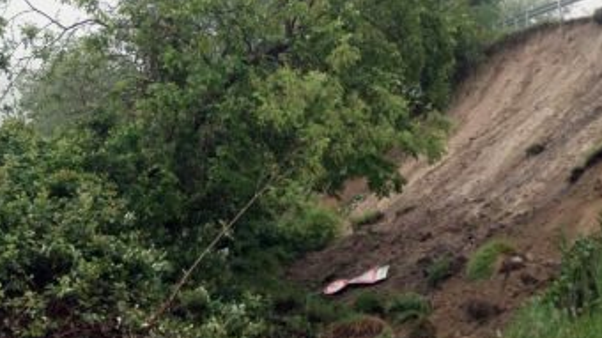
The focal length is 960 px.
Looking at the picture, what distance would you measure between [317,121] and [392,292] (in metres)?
3.38

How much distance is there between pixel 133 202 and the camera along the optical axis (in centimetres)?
1439

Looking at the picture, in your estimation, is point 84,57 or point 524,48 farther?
point 524,48

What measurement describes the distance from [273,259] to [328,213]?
12.7ft

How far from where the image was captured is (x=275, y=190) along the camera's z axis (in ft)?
48.7

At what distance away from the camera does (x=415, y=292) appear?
15335mm

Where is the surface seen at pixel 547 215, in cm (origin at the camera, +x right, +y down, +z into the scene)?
(406, 75, 1591)

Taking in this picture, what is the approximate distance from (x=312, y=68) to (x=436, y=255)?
4.03 metres

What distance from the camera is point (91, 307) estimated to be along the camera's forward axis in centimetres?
1034

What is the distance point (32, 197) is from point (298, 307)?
5.13 m

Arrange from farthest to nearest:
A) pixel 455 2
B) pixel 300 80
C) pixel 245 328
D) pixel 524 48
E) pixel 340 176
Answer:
pixel 524 48 > pixel 455 2 > pixel 340 176 > pixel 300 80 > pixel 245 328

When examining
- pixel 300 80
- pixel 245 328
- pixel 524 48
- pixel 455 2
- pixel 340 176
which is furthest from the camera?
pixel 524 48

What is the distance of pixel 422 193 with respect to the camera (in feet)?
73.6

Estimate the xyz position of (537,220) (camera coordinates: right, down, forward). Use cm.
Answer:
(390, 84, 1599)

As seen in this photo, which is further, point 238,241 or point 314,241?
point 314,241

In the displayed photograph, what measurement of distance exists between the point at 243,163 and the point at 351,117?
1.82m

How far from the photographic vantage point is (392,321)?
14.2m

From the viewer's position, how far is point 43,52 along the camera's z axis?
52.3ft

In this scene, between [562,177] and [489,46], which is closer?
[562,177]

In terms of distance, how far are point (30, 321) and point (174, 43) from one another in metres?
6.49

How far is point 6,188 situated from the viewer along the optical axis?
38.8 ft

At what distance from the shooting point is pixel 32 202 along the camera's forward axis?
11.9 meters

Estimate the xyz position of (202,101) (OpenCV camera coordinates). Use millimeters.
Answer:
(-1501, -1028, 14556)
